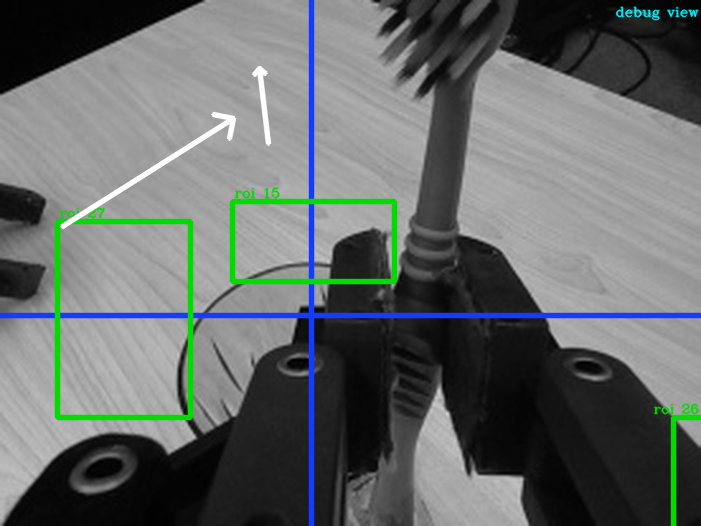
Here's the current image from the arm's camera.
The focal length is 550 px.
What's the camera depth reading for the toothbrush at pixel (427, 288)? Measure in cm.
9.5cm

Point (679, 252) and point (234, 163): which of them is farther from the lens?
point (234, 163)

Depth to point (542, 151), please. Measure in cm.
38.4cm

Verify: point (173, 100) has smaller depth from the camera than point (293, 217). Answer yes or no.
no

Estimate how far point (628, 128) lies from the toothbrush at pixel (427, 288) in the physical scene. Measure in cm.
36.5cm

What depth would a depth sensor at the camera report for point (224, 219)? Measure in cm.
37.1cm

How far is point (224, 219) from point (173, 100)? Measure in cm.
16.3cm

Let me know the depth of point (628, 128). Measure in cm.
39.1cm

